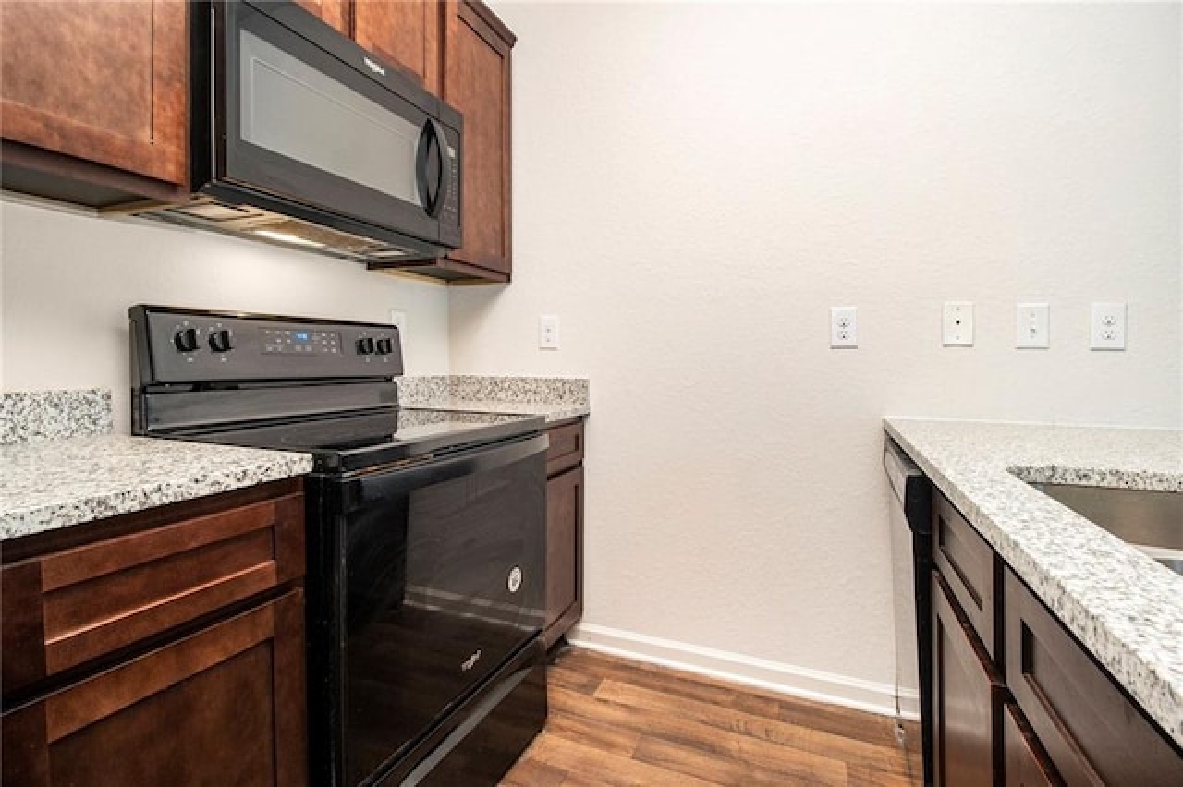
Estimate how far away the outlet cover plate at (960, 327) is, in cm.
168.9
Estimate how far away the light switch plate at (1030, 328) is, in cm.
162.5
